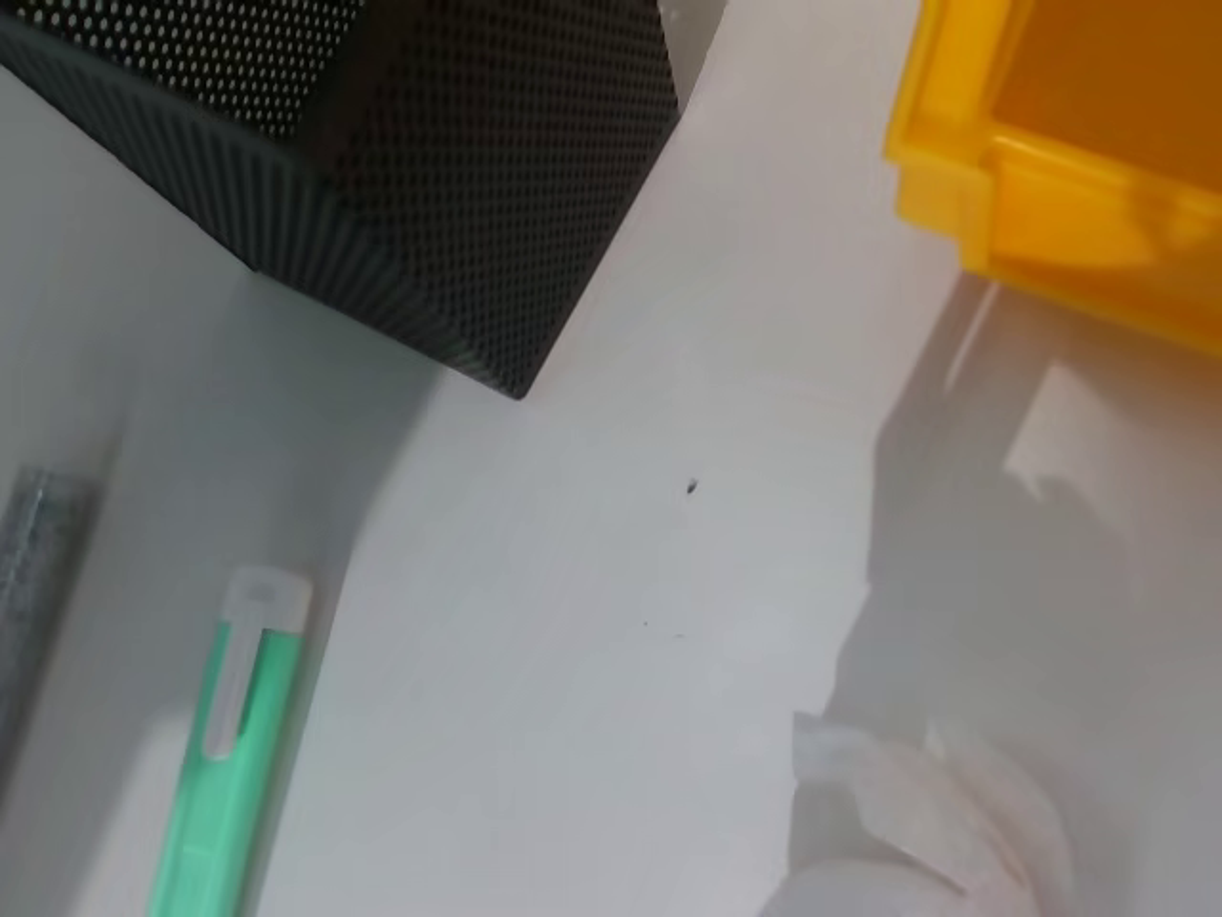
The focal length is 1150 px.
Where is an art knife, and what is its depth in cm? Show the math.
Pixel: (220, 765)
Opposite edges: (189, 737), (275, 758)
Apparent size = √((275 - 189)² + (758 - 737)²) = 89 px
Real size ≈ 1.6 cm
Depth = focal length · real size / apparent size = 1150 · 1.6 / 89 = 20.7 cm
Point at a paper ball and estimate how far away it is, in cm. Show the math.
Pixel: (936, 841)
Opposite edges: (793, 815), (1058, 815)
Apparent size = 1058 - 793 = 265 px
Real size ≈ 4.5 cm
Depth = focal length · real size / apparent size = 1150 · 4.5 / 265 = 19.5 cm
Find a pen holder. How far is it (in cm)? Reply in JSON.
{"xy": [440, 153], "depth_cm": 16.2}
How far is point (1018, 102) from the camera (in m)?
0.23
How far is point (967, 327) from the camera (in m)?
0.23
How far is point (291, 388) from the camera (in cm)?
24.5
